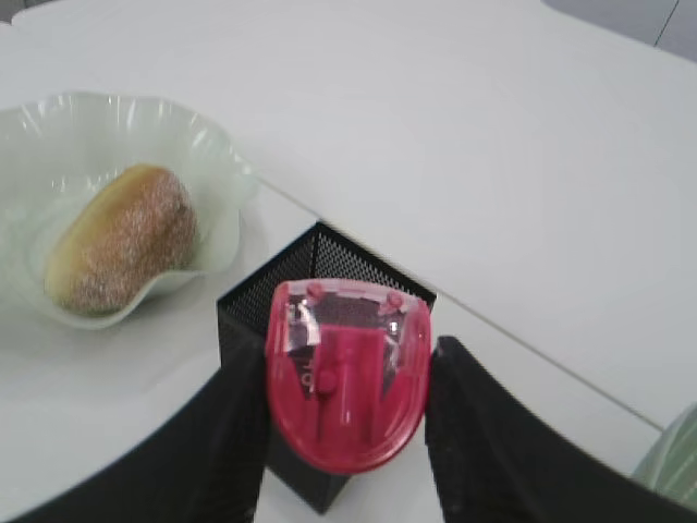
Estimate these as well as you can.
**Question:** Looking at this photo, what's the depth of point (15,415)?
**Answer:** ~29.8 cm

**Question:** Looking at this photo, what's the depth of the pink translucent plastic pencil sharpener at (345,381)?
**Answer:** ~11.1 cm

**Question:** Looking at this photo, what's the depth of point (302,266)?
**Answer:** ~28.2 cm

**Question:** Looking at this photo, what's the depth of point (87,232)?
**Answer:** ~31.8 cm

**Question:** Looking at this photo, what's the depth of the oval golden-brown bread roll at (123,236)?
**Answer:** ~32.0 cm

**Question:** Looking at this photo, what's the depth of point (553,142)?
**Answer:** ~54.8 cm

